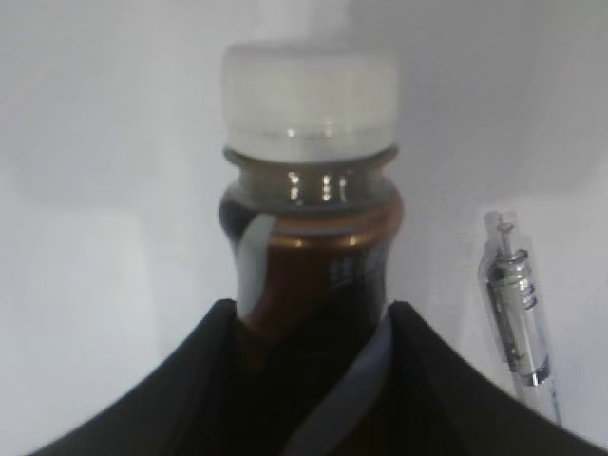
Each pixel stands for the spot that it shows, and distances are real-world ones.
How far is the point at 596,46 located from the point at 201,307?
6.47 inches

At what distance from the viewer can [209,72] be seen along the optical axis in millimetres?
155

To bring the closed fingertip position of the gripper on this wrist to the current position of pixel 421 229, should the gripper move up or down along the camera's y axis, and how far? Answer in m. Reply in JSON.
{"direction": "up", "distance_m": 0.025}

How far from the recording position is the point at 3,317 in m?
0.182

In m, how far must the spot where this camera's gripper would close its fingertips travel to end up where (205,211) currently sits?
0.070

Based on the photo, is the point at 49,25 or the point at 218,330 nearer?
the point at 218,330

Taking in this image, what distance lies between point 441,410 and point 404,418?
2.6 cm

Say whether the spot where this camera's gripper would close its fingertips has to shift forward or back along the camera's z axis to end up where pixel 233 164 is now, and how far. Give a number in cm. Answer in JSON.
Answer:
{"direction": "forward", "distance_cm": 4.3}

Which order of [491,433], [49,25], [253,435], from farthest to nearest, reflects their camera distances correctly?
[49,25] > [253,435] > [491,433]

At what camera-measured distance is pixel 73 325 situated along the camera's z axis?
0.183 meters

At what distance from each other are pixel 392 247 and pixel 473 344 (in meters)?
0.053

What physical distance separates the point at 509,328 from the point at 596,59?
98 mm

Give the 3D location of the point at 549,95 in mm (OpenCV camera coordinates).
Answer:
(82, -39, 158)

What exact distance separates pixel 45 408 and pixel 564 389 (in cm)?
21.2

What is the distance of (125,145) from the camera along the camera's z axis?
0.162 metres

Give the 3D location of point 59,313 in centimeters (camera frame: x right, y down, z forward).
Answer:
(-9.4, 3.9, 18.1)

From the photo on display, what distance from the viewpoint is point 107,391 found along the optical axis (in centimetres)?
19.1

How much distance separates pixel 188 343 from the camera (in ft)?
0.313

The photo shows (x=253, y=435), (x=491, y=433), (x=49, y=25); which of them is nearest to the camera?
(x=491, y=433)

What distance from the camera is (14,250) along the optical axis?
174mm

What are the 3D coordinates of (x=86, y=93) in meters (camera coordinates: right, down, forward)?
(-0.073, -0.040, 0.157)

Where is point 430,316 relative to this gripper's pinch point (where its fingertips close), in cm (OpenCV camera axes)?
(4.7, 0.9, 6.1)

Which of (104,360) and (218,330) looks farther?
(104,360)

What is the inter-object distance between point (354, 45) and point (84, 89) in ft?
0.298

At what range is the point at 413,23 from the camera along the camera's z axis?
0.151 m

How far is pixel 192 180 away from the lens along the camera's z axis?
16.6 cm
